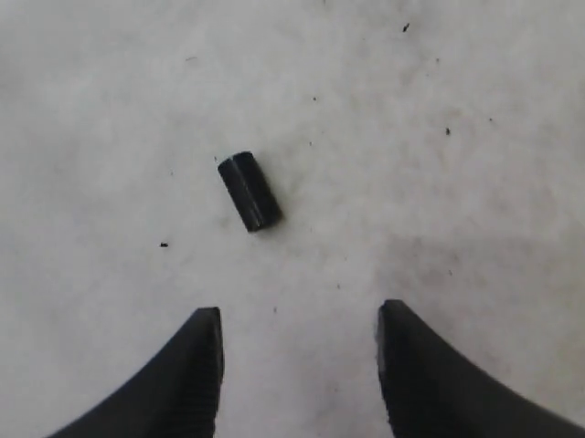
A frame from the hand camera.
Work out whether the point at [238, 34] or the point at [535, 167] is the more distant one.
The point at [238, 34].

Find the distance between the lone black sleeve near [249, 192] and the point at [238, 34]. (Unit: m)
0.091 meters.

Let me know the depth of the lone black sleeve near [249, 192]. (Unit: m)
0.219 meters.

Is the point at [296, 168] nearer to the camera than the point at [498, 366], or the other way round?
The point at [498, 366].

Report the depth value at the point at [468, 328]. (Unit: m)
0.200 meters.

Measure the straight-line distance from the point at [498, 366] to the point at [328, 258]. (Unit: m)
0.087 meters.

the depth at the point at [328, 258]? (Unit: m)
0.221 meters.

dist the point at [433, 88] to the point at [468, 328]? (Unit: m)
0.112 meters.

